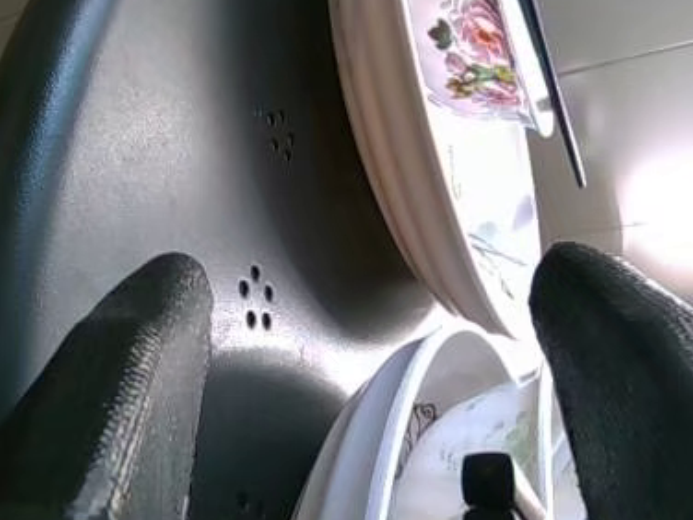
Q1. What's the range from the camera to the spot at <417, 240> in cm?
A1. 26.8

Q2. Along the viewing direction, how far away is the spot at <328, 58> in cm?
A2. 27.2

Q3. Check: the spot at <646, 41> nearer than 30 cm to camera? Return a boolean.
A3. False

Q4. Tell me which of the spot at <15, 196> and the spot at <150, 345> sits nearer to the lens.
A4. spot at <150, 345>

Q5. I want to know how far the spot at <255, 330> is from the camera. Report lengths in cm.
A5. 19.9

